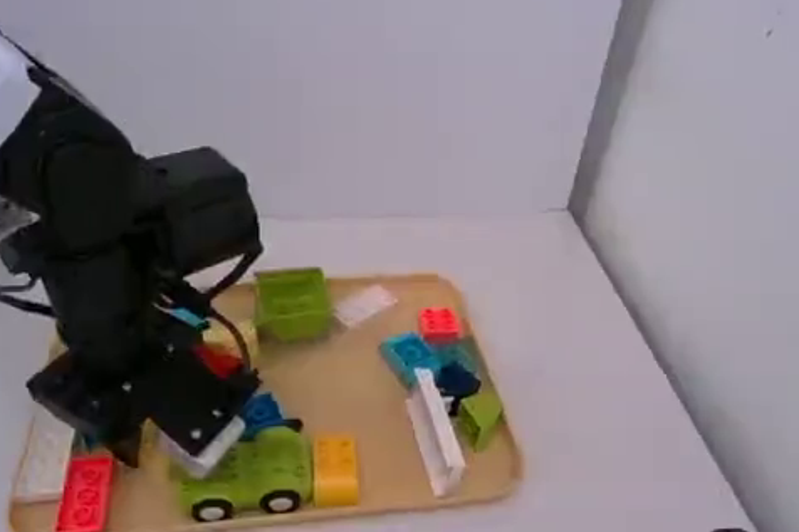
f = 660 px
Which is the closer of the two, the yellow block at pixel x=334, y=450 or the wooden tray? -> the yellow block
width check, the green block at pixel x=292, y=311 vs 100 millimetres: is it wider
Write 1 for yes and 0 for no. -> 0
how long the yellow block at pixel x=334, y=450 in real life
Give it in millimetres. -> 53 millimetres
